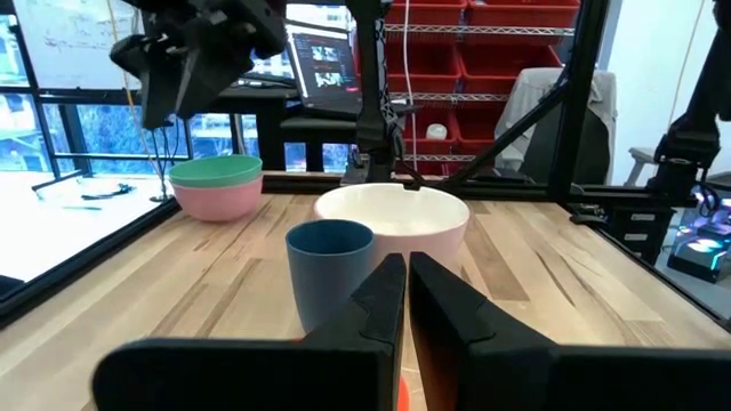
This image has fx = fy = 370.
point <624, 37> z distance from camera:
2.55 m
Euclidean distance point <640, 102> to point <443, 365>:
3.24 m
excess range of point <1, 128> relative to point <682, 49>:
0.74 m
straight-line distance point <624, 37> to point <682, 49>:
0.35 m
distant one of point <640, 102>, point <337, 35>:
point <640, 102>
